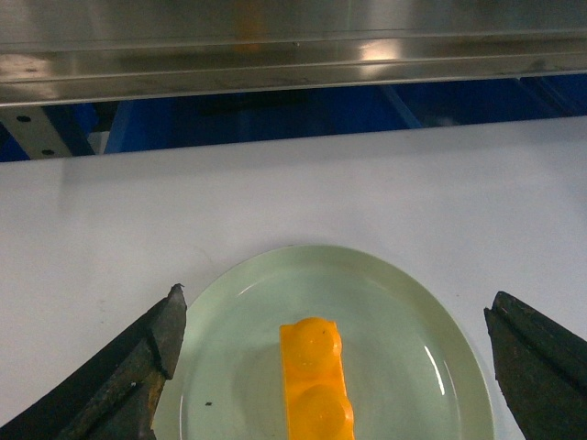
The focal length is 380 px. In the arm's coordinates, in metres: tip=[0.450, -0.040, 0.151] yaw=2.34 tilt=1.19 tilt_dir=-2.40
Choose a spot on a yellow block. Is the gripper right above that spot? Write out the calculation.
Yellow block: at (316, 379)
Going straight down, the gripper lands at: (319, 390)
Error right in the image ≈ -0.001 m
Error up in the image ≈ 0.005 m
Image right, in the arm's axes = (cos(yaw), sin(yaw)) = (cos(2.34), sin(2.34)) = (-0.696, 0.718)
Image up, in the arm's axes = (-sin(yaw), cos(yaw)) = (-0.718, -0.696)
Move = error right × image right + error up × image up = -0.001 × (-0.696, 0.718) + 0.005 × (-0.718, -0.696) = (-0.003, -0.004) m
New position = tip + move = (0.450, -0.040) + (-0.003, -0.004) = (0.447, -0.044) m
Length of the move = √((-0.003)² + (-0.004)²) = 0.005 m
Lined up (within 0.02 m)? 0.005 < 0.02, so yes
